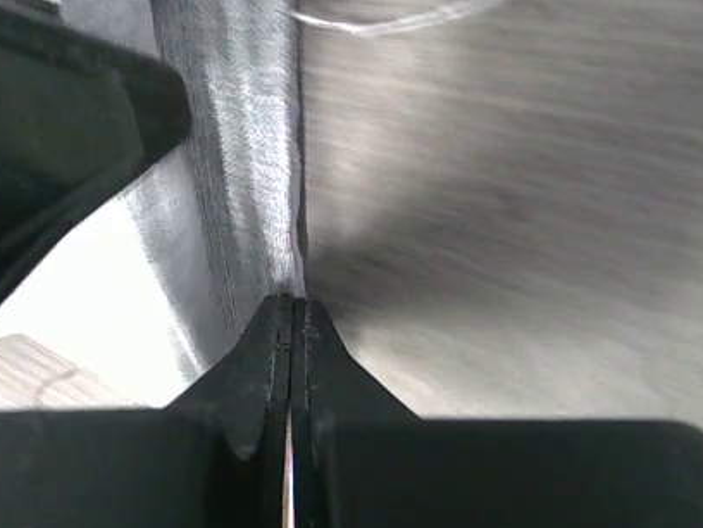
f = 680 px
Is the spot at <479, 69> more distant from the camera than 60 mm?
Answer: Yes
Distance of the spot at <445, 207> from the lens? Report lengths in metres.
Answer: 0.121 m.
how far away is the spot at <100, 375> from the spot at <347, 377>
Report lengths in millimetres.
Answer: approx 151 mm
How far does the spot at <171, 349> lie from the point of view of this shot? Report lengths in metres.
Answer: Approximately 0.188 m.
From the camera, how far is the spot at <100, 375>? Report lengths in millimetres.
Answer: Approximately 221 mm.
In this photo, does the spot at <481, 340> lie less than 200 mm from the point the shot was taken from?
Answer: Yes
